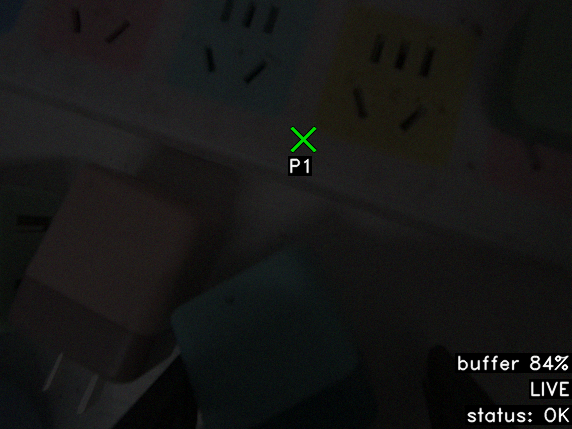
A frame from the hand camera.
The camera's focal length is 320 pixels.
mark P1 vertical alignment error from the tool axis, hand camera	Up: 6 cm
